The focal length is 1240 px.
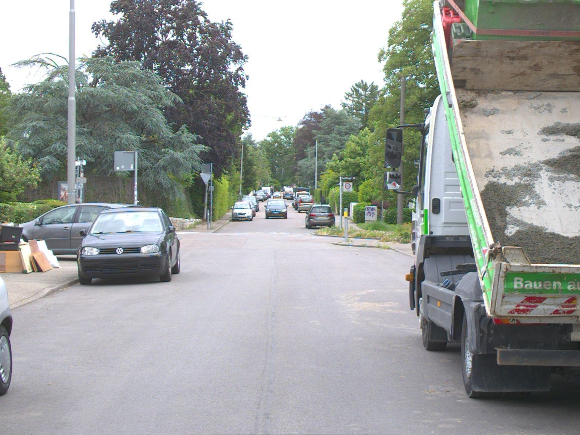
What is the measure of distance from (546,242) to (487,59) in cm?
225

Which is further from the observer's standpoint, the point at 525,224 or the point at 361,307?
the point at 361,307

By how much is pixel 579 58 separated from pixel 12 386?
210 inches

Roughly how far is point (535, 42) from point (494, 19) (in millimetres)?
414

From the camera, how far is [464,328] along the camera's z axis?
9.98 meters

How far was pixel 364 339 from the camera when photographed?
1366 centimetres

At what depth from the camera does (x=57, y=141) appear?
6938 centimetres

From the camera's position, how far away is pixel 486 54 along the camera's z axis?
34.0 ft

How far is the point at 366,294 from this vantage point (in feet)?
66.2

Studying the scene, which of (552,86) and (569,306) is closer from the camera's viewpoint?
(569,306)

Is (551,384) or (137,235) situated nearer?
(551,384)

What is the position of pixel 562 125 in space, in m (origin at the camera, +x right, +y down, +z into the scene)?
(2.23, -0.75, 10.19)

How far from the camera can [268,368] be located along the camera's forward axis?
1125 cm

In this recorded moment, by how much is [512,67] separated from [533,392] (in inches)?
116

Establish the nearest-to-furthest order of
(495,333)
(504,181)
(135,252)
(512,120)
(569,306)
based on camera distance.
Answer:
(569,306)
(495,333)
(504,181)
(512,120)
(135,252)

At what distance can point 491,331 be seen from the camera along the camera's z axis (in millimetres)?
8874

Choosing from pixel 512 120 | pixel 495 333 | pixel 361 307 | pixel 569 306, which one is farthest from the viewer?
pixel 361 307

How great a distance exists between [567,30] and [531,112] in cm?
73

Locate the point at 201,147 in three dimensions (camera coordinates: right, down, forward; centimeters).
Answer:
(-529, -411, 7370)

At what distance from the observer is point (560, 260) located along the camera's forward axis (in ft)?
27.6

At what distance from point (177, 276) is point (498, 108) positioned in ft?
43.9

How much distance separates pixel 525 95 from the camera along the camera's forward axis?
10.6 meters

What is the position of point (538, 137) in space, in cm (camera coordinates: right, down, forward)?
(200, -64, 1002)
